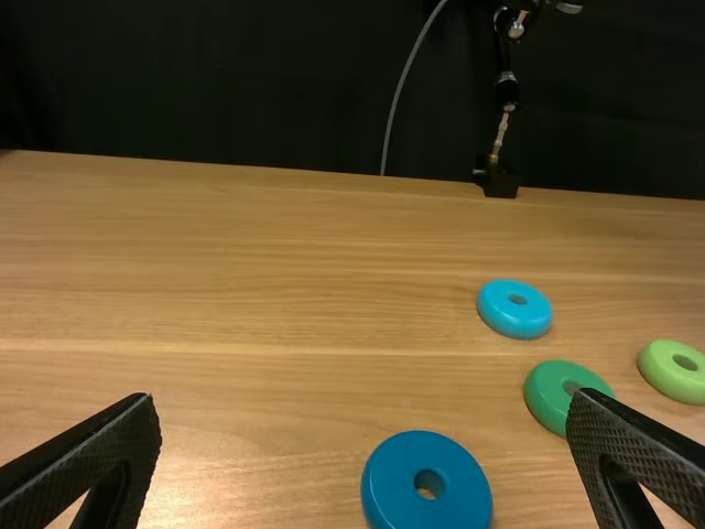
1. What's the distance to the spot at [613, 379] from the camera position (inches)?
Approximately 12.5 inches.
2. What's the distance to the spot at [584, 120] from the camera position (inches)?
Approximately 27.5 inches.
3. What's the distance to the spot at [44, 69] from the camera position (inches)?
Approximately 23.1 inches.
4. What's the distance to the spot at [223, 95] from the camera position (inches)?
Approximately 24.7 inches.
